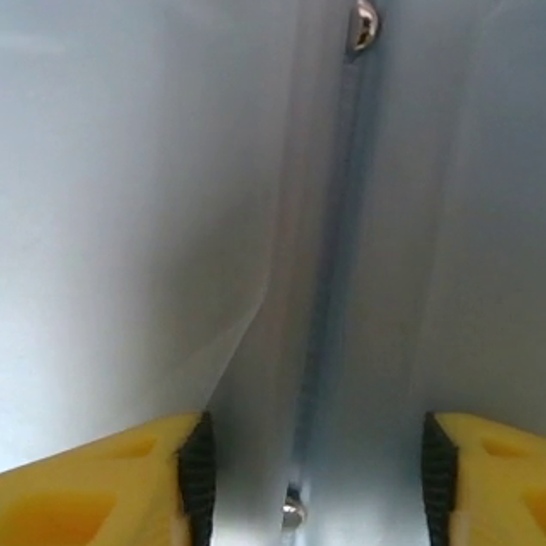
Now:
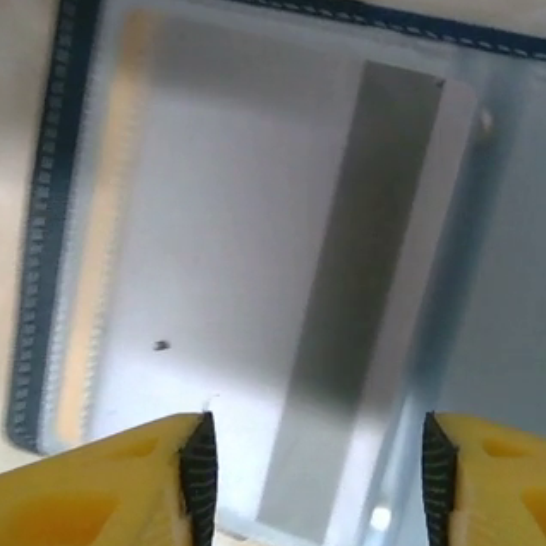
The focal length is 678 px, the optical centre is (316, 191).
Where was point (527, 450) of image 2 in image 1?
on the gripper
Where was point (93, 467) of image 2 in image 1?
on the gripper
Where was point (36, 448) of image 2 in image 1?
out of view
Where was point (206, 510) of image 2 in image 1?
on the gripper
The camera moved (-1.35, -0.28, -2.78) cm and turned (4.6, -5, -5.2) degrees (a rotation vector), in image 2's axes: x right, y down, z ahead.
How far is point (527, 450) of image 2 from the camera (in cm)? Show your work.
Same point in image 1: it moves with the camera, so can't triangulate
Depth ≈ 7.7 cm
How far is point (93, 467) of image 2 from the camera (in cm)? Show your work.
Same point in image 1: it moves with the camera, so can't triangulate
Depth ≈ 7.4 cm
